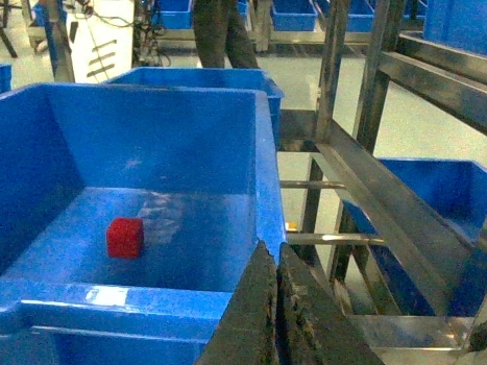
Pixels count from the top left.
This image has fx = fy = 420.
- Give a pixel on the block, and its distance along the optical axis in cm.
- (124, 237), 49 cm
